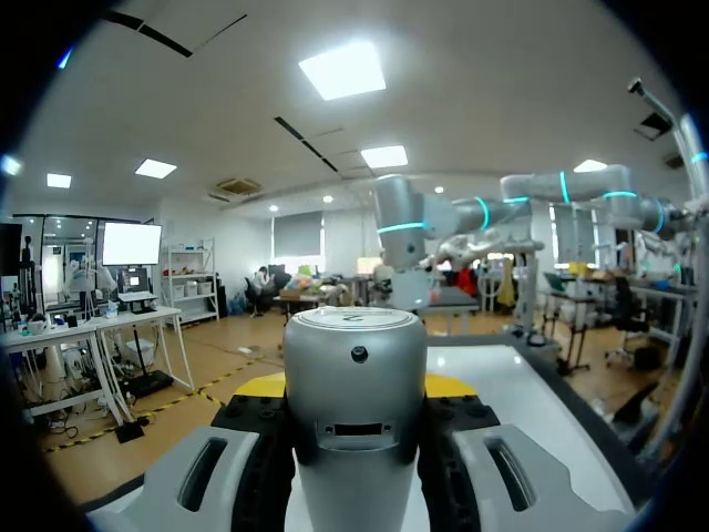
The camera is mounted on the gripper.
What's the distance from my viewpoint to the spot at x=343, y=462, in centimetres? 6.1 cm.
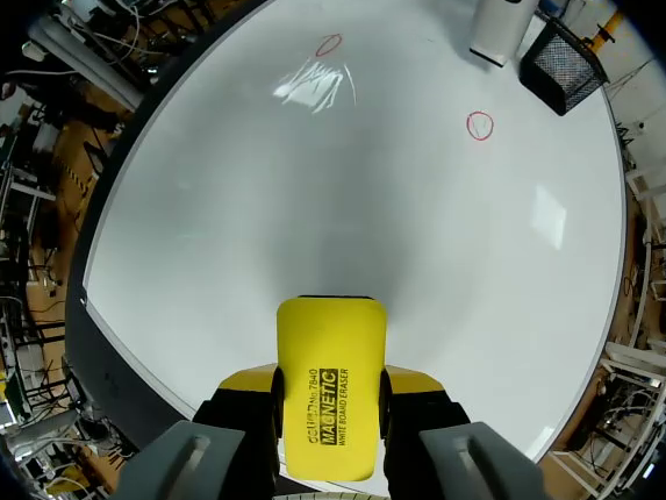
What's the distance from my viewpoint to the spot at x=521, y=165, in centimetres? 15.9 cm.
